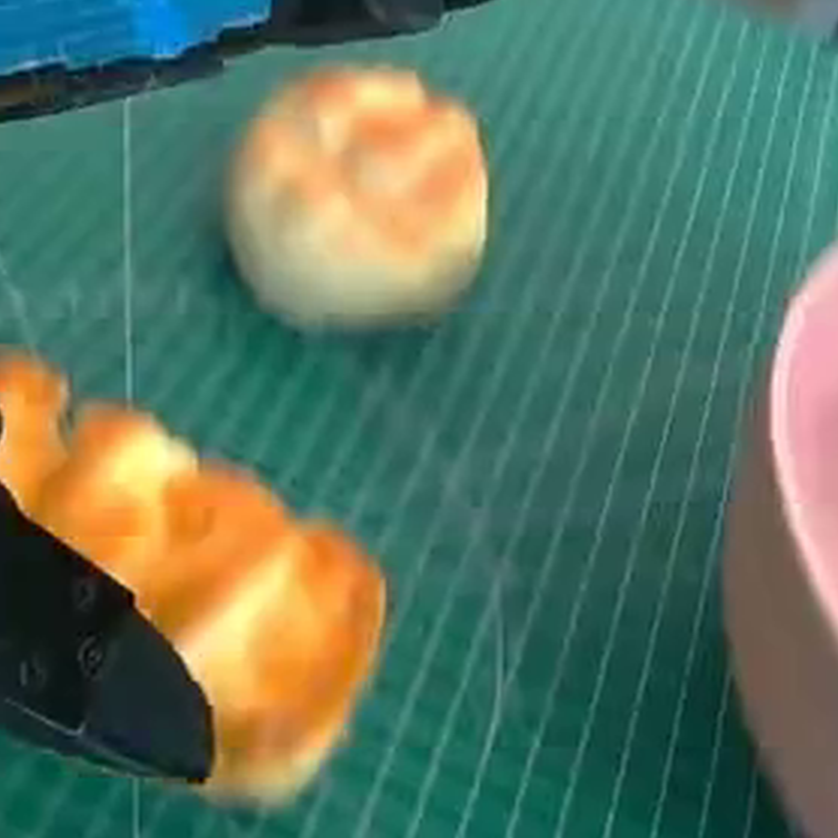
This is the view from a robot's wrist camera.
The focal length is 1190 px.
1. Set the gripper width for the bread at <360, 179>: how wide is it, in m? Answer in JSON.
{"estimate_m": 0.071}
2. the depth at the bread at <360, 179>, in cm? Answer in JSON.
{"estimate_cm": 31.0}
